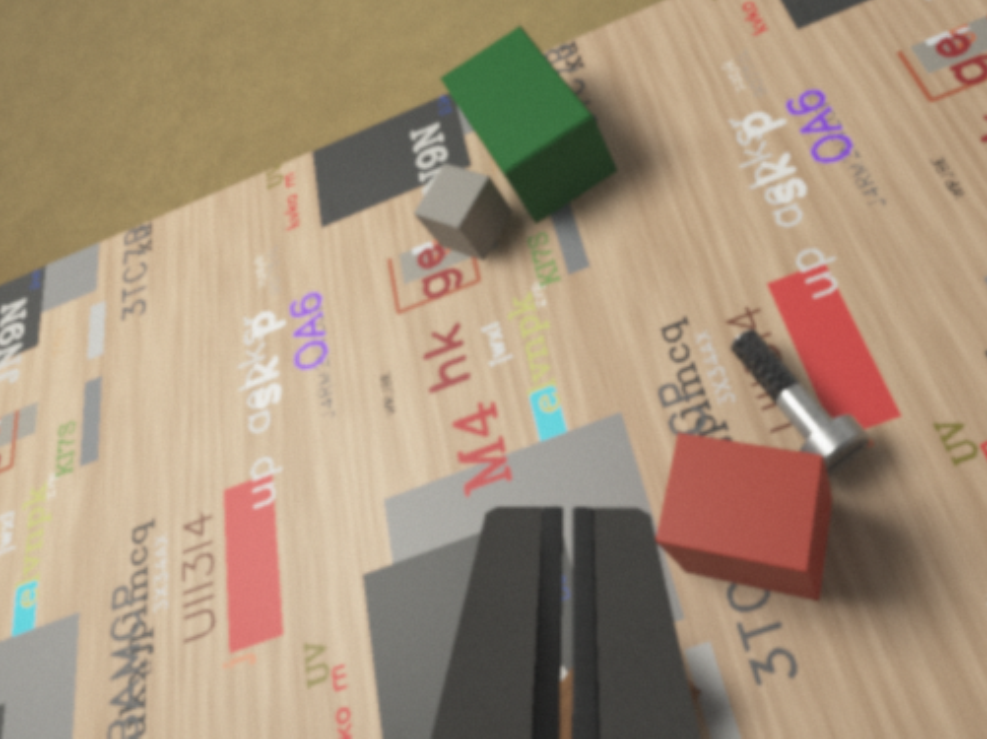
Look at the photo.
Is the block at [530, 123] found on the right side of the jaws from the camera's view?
no

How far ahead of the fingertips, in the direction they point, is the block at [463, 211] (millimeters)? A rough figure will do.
261

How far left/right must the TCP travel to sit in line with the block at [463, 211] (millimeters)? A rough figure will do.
44 left

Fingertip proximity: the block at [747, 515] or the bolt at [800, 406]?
block

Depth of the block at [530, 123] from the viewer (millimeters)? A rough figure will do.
368

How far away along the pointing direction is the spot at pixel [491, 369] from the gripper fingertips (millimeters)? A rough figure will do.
227

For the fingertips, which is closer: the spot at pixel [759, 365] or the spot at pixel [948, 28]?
spot at pixel [759, 365]

